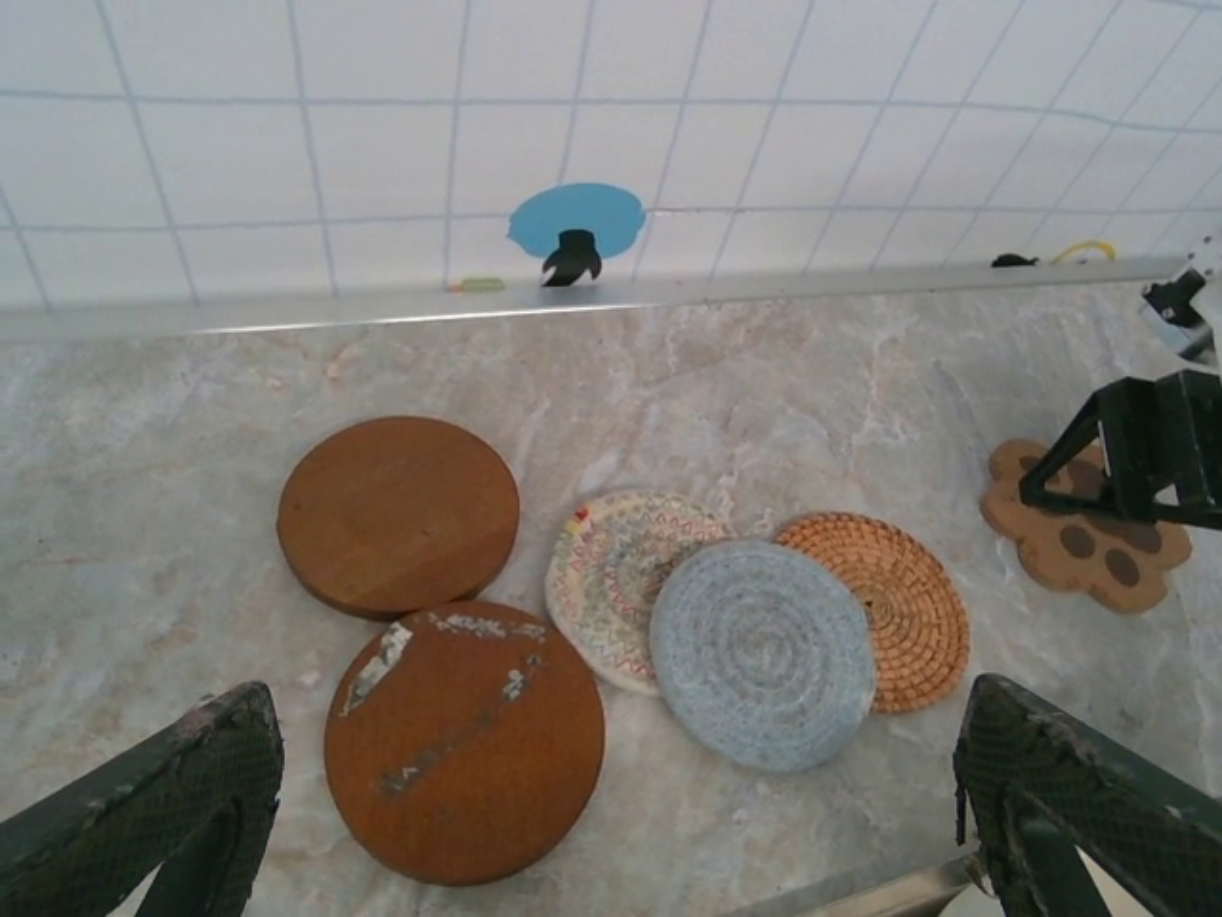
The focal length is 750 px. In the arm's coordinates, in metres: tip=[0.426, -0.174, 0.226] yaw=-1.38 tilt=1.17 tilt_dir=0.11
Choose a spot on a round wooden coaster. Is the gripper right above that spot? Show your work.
Round wooden coaster: pixel (396, 524)
Going straight down, the gripper lands: below the image
Error right in the image ~ -0.062 m
Error up in the image ~ 0.160 m
Image right, in the arm's axes = (cos(yaw), sin(yaw)) = (cos(-1.38), sin(-1.38)) = (0.190, -0.982)
Image up, in the arm's axes = (-sin(yaw), cos(yaw)) = (0.982, 0.190)
Move = error right * image right + error up * image up = -0.062 * (0.190, -0.982) + 0.160 * (0.982, 0.190) = (0.145, 0.091) m
Target = tip + move = (0.426, -0.174) + (0.145, 0.091) = (0.571, -0.083) m
Length of the move = sqrt(0.145**2 + 0.091**2) = 0.171 m
Lined up (within 0.02 m)? 0.171 >= 0.02, so no
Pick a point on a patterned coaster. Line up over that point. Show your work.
Patterned coaster: pixel (625, 539)
Going straight down, the gripper lands: below the image
Error right in the image ~ 0.046 m
Error up in the image ~ 0.167 m
Image right, in the arm's axes = (cos(yaw), sin(yaw)) = (cos(-1.38), sin(-1.38)) = (0.190, -0.982)
Image up, in the arm's axes = (-sin(yaw), cos(yaw)) = (0.982, 0.190)
Move = error right * image right + error up * image up = 0.046 * (0.190, -0.982) + 0.167 * (0.982, 0.190) = (0.173, -0.013) m
Target = tip + move = (0.426, -0.174) + (0.173, -0.013) = (0.599, -0.187) m
Length of the move = sqrt(0.173**2 + (-0.013)**2) = 0.173 m
Already lined up (within 0.02 m)? 0.173 >= 0.02, so no
